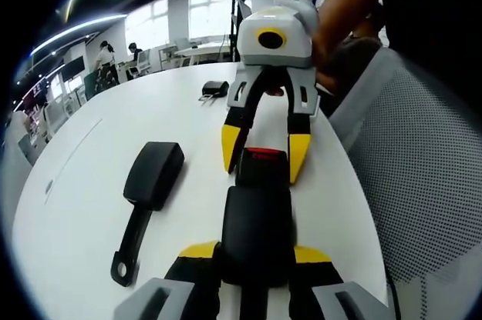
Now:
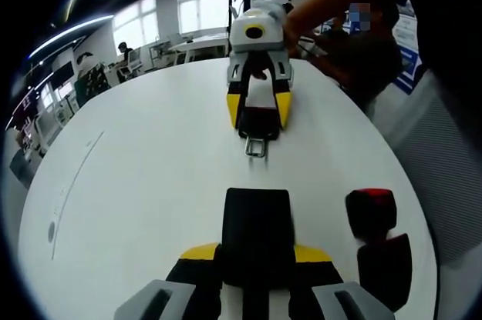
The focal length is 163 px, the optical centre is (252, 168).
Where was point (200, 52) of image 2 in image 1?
[205, 58]
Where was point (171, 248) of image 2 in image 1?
[114, 184]
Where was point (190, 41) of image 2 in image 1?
[195, 47]
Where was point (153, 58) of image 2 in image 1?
[162, 60]
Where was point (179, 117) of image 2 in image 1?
[152, 108]
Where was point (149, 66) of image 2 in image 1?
[158, 68]
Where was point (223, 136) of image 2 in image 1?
[173, 120]
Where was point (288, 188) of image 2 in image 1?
[197, 151]
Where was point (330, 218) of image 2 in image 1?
[220, 175]
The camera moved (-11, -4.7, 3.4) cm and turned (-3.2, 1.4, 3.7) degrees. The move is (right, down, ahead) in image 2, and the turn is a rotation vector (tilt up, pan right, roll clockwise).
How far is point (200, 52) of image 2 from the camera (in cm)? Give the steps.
Match in image 1: (205, 58)
Lens distortion: too large to triangulate
Estimated depth ~ 167.4 cm
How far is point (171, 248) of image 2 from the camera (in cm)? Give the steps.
Match in image 1: (114, 184)
Lens distortion: too large to triangulate
Estimated depth ~ 11.7 cm
